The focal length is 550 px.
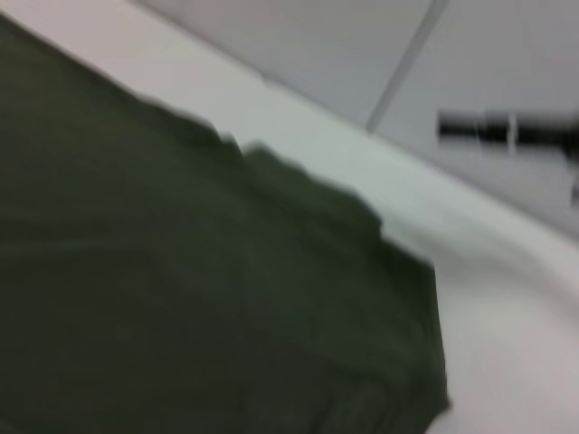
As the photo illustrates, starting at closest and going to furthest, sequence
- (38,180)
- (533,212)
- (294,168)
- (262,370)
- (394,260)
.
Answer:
(262,370), (38,180), (394,260), (294,168), (533,212)

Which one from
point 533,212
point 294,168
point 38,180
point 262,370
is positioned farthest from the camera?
point 533,212

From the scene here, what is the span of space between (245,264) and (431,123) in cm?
47.6

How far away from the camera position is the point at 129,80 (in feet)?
2.164

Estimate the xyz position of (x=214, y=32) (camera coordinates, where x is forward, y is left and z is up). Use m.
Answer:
(0.897, 0.111, 0.305)

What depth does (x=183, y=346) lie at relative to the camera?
32.9cm

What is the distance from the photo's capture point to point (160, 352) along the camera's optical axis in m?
0.319

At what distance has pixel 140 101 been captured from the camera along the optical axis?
1.984 ft

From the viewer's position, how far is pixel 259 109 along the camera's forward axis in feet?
2.461

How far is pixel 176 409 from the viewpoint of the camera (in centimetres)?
28.9

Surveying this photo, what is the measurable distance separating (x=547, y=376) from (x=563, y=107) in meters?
0.409

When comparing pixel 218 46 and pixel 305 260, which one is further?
pixel 218 46

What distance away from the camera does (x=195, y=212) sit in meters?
0.462

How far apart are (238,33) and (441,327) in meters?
0.606

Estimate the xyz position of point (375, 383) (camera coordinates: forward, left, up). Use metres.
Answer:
(0.365, -0.061, -0.108)

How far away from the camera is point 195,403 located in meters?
0.296

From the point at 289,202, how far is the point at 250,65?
42.4 cm

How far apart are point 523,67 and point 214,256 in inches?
20.78

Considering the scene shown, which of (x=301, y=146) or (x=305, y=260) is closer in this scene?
(x=305, y=260)

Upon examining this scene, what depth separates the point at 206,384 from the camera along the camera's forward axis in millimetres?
310

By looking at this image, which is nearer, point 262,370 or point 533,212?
point 262,370

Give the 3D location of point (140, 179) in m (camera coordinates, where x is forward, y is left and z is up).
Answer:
(0.474, 0.122, 0.035)

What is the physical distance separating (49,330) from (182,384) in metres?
0.078
